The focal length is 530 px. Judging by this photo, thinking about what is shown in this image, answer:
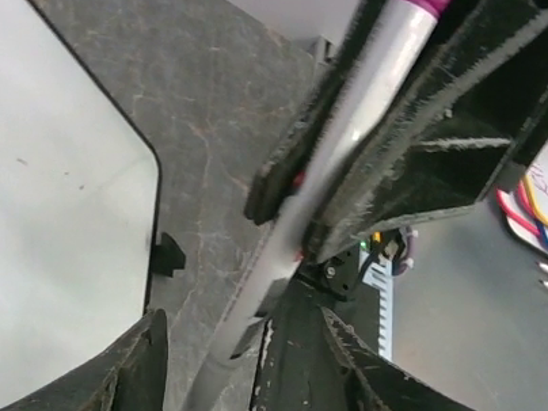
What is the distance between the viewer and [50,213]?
284mm

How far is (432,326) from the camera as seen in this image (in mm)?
539

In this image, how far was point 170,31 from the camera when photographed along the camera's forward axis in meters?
0.577

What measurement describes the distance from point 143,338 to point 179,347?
27.0cm

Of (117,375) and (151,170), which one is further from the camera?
(151,170)

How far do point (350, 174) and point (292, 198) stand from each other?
1.4 cm

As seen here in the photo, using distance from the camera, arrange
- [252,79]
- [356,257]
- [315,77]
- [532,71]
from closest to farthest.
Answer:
[532,71] < [356,257] < [252,79] < [315,77]

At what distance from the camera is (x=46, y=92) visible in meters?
0.311

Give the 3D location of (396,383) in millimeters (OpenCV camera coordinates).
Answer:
(21, 30, 88)

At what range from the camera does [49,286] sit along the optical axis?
266 mm

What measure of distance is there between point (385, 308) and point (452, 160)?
0.369m

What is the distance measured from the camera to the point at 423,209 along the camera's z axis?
0.496 ft

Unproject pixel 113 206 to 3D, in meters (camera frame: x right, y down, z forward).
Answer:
(-0.106, 0.001, 0.345)

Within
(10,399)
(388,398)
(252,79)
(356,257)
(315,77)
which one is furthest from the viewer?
(315,77)

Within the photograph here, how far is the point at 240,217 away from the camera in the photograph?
47.9cm

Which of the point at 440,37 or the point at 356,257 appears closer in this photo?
the point at 440,37

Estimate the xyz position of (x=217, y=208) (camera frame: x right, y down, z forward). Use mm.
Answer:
(-50, 3, 470)

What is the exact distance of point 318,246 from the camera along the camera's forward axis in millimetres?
117

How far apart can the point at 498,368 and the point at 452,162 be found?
1.557 ft

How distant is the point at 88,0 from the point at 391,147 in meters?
0.500

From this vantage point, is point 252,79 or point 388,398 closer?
point 388,398

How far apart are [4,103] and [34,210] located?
0.191 feet

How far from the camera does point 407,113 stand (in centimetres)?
12.1
